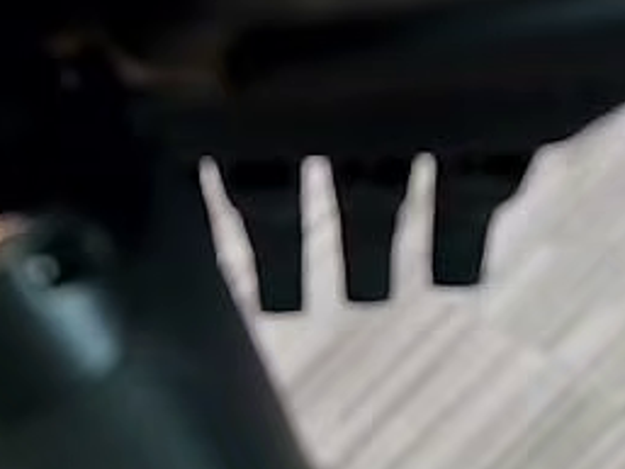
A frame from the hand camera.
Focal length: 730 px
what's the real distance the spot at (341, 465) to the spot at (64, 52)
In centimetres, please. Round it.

It's about 75 cm.

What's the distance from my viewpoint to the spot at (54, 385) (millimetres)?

69 mm.

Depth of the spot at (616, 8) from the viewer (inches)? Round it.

Maybe 2 in.

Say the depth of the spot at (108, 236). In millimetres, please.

Maybe 73 mm.

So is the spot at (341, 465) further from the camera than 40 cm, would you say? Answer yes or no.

Yes.

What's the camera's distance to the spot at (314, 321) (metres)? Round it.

Depth: 0.92 m.

